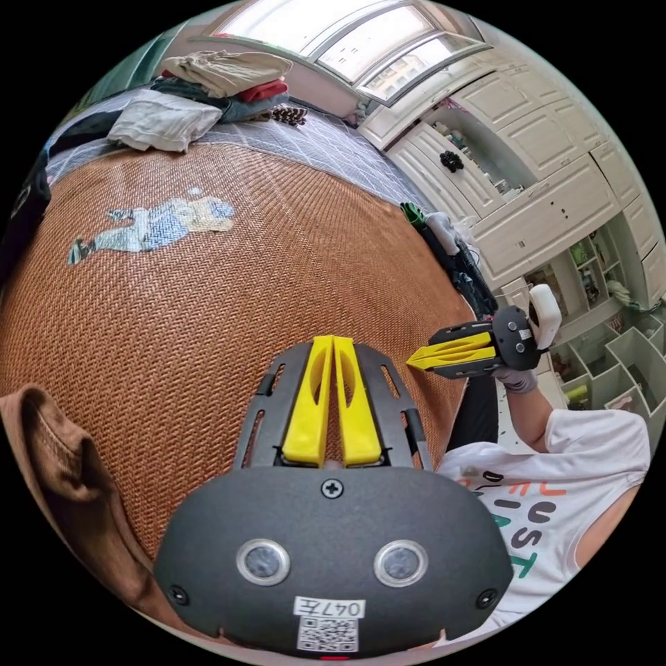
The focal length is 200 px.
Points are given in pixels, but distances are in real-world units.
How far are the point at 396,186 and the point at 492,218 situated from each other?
3.758 feet

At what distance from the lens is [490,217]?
4.874ft

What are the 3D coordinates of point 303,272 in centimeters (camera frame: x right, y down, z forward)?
(-5.7, -11.7, 33.6)

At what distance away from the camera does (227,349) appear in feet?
0.676

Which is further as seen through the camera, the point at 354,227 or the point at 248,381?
the point at 354,227

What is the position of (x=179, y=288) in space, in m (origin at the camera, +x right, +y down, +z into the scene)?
(-0.192, -0.061, 0.189)

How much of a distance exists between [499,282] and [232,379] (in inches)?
100.46

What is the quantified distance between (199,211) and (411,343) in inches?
21.66

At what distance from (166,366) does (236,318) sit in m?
0.104

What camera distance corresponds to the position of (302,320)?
29.6 cm

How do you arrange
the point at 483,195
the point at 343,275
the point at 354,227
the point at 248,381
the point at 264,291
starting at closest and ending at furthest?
the point at 248,381 < the point at 264,291 < the point at 343,275 < the point at 354,227 < the point at 483,195

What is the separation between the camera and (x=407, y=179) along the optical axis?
188.4cm

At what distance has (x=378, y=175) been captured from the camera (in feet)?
4.216

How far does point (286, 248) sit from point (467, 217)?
2.359m

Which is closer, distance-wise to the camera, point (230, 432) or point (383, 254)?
point (230, 432)

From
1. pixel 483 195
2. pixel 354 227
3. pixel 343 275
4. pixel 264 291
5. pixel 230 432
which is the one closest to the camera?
pixel 230 432

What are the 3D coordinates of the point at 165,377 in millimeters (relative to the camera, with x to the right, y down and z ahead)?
(-171, 40, 149)

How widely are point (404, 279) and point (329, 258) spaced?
344 mm

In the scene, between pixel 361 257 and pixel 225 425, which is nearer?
pixel 225 425

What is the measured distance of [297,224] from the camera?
0.382 m

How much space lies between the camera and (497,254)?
5.225 ft

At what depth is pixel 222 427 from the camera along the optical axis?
169 millimetres

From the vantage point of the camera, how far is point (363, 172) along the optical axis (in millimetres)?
1044
